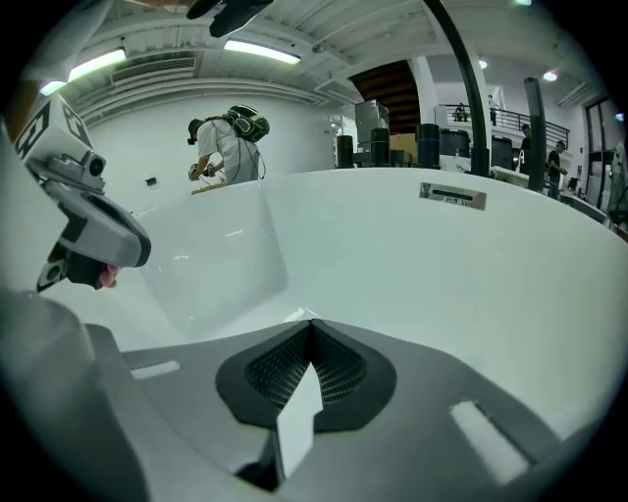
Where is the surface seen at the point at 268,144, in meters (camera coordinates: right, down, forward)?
(-0.994, -2.384, 2.893)

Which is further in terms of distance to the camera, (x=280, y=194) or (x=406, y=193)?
(x=280, y=194)

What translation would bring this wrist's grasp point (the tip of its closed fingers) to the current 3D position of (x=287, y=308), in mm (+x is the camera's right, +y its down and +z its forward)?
(-91, 186, 466)

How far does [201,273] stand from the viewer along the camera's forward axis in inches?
19.79

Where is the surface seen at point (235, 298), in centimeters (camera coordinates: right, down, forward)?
(-31.6, 20.2, 55.3)

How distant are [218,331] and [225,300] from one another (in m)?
0.127

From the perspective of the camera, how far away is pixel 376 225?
0.291 m

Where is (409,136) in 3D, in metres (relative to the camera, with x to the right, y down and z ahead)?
(1.560, -1.806, 1.782)

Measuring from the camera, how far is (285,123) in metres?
2.932

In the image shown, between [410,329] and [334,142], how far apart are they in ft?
17.116

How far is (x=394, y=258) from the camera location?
0.274 metres

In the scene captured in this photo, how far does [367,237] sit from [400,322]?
0.202 meters

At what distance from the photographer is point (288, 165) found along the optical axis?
3.395 m

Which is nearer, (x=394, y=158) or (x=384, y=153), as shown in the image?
(x=384, y=153)

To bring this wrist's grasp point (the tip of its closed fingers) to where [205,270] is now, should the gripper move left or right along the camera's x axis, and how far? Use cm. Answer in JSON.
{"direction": "left", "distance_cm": 41.5}

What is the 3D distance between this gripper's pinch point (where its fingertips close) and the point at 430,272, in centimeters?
24.7

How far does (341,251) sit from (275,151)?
11.960 ft

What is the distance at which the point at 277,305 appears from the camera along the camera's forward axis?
0.584 metres

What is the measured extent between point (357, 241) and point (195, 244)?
1.922ft

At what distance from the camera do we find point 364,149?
7.854 ft

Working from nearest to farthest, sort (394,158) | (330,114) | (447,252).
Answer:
(447,252) < (394,158) < (330,114)

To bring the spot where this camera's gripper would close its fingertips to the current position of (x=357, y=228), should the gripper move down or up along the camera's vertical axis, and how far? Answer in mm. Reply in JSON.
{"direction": "up", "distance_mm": 100}

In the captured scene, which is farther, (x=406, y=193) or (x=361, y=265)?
(x=361, y=265)

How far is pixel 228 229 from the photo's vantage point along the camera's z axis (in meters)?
0.574

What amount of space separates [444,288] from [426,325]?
3.38 inches

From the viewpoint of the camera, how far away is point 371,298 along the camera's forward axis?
1.091ft

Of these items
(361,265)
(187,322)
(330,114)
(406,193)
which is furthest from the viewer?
(330,114)
